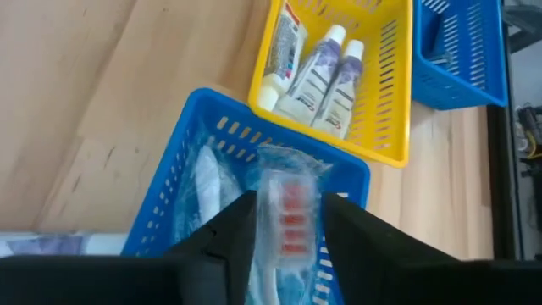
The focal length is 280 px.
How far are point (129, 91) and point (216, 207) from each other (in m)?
0.097

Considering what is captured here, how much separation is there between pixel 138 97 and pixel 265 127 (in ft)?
0.295

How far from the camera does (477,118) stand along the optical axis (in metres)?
0.322

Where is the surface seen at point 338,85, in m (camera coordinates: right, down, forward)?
(0.056, -0.055, 0.219)

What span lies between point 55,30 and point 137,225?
0.140m

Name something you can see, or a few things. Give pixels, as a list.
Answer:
- clear wrapper (292,181)

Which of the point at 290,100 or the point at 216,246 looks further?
the point at 290,100

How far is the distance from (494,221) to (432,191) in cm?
9.4

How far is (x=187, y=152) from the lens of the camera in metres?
0.141

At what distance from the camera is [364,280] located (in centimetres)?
7.0

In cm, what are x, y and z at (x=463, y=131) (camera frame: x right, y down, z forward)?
(22.0, -2.5, 30.6)

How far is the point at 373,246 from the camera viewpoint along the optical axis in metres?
0.065

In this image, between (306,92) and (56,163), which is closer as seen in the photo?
(56,163)

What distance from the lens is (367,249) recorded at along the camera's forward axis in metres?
0.067

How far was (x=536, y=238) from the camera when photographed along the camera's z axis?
30.1 centimetres

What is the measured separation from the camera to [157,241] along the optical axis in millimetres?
128

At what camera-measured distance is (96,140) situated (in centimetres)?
16.2
